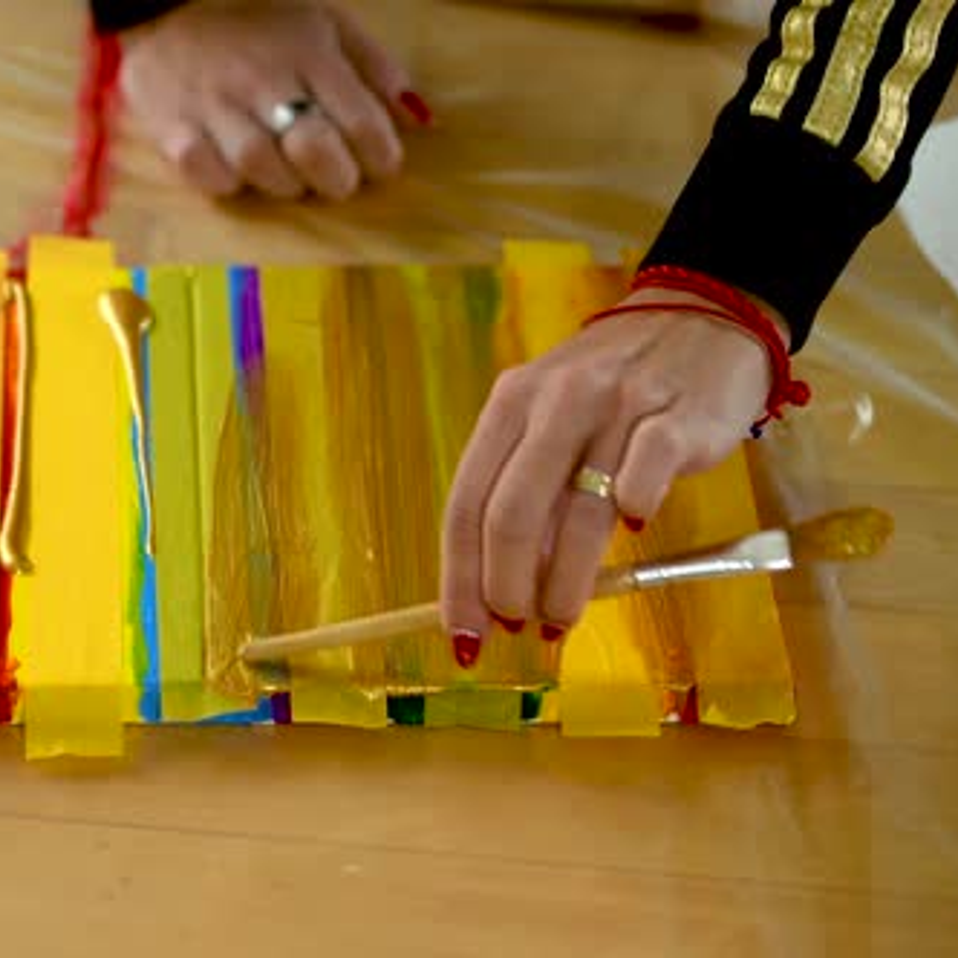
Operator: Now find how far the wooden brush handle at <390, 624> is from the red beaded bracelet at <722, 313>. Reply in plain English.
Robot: The distance from the red beaded bracelet at <722, 313> to the wooden brush handle at <390, 624> is 14.2 centimeters.
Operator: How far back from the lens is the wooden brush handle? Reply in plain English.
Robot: The z-distance from the camera to the wooden brush handle is 81.6 centimeters.
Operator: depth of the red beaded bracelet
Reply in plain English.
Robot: The red beaded bracelet has a depth from the camera of 80.5 centimeters.
